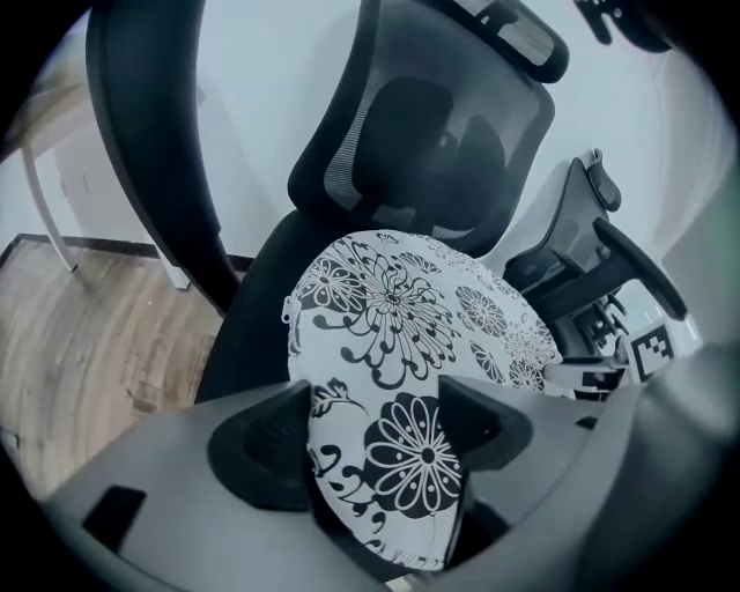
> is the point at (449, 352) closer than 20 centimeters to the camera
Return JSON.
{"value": true}
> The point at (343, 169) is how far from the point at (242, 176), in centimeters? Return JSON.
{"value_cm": 36.3}
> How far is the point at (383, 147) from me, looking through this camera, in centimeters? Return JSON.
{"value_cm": 23.1}
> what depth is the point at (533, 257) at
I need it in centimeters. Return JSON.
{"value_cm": 56.2}
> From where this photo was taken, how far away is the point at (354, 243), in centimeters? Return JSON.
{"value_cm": 18.0}
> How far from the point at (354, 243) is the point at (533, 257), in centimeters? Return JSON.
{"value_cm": 79.2}
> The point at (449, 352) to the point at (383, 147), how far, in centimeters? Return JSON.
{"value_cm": 30.4}
